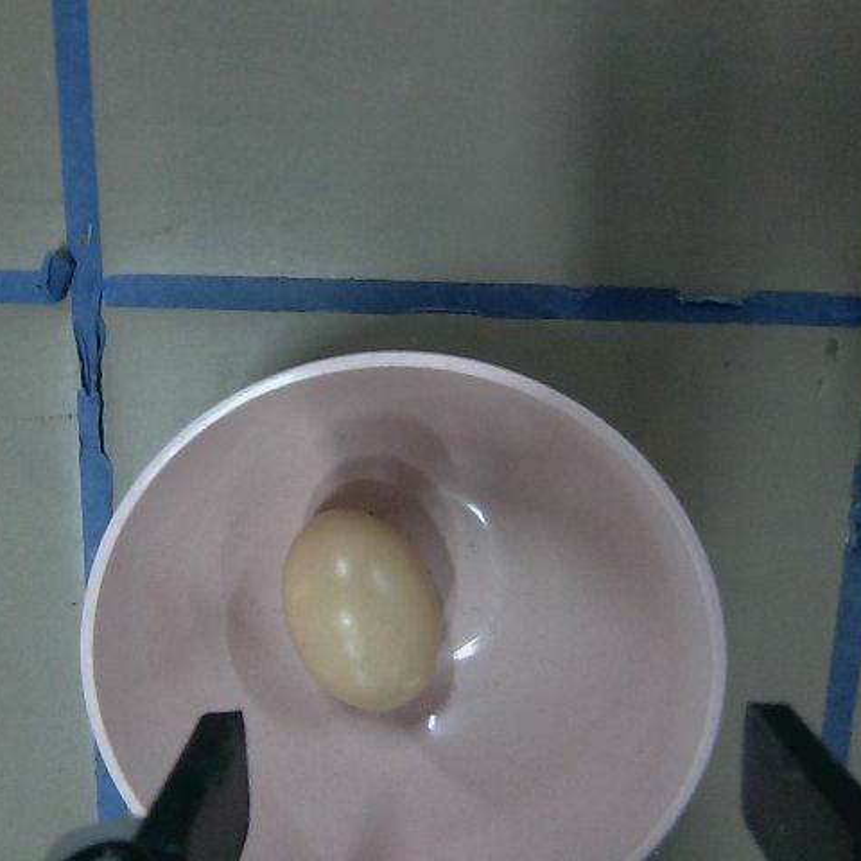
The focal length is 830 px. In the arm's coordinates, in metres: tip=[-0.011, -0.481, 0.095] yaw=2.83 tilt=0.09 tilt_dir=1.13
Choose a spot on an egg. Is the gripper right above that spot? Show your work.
Egg: pixel (361, 601)
Spot straight below the gripper: (468, 562)
Gap right in the picture ≈ -0.031 m
Gap up in the picture ≈ 0.001 m
Picture right, in the arm's axes = (cos(yaw), sin(yaw)) = (cos(2.83), sin(2.83)) = (-0.952, 0.307)
Picture up, in the arm's axes = (-sin(yaw), cos(yaw)) = (-0.307, -0.952)
Move = gap right × picture right + gap up × picture up = -0.031 × (-0.952, 0.307) + 0.001 × (-0.307, -0.952) = (0.029, -0.010) m
Goal = tip + move = (-0.011, -0.481) + (0.029, -0.010) = (0.018, -0.491) m
Distance to move = √(0.029² + (-0.010)²) = 0.031 m
Lined up (within 0.02 m)? 0.031 ≥ 0.02, so no
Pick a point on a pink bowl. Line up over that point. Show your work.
Pink bowl: pixel (556, 739)
Spot straight below the gripper: (468, 562)
Gap right in the picture ≈ 0.023 m
Gap up in the picture ≈ -0.042 m
Picture right, in the arm's axes = (cos(yaw), sin(yaw)) = (cos(2.83), sin(2.83)) = (-0.952, 0.307)
Picture up, in the arm's axes = (-sin(yaw), cos(yaw)) = (-0.307, -0.952)
Move = gap right × picture right + gap up × picture up = 0.023 × (-0.952, 0.307) + (-0.042) × (-0.307, -0.952) = (-0.009, 0.047) m
Goal = tip + move = (-0.011, -0.481) + (-0.009, 0.047) = (-0.020, -0.434) m
Distance to move = √((-0.009)² + 0.047²) = 0.048 m
Lined up already (within 0.02 m)? 0.048 ≥ 0.02, so no
